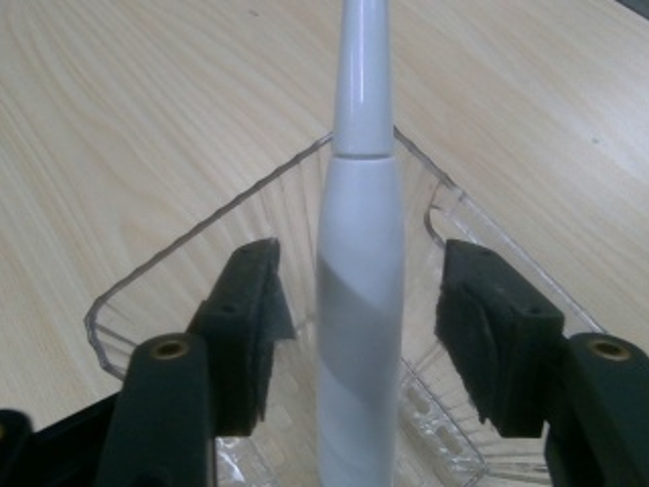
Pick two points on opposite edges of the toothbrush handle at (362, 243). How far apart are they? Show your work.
Real size ~ 1.8 cm
Opposite edges: (317, 243), (402, 243)
Size in pixels = 402 - 317 = 85 px
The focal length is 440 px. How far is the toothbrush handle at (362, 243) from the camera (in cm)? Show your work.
Depth = focal length * real size / size in pixels = 440 * 1.8 / 85 = 9.3 cm
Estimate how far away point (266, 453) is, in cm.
18.5
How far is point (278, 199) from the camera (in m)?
0.118
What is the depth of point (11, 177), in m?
0.248
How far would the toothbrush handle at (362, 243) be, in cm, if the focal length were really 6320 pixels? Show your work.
Depth = focal length * real size / size in pixels = 6320 * 1.8 / 85 = 133.8 cm
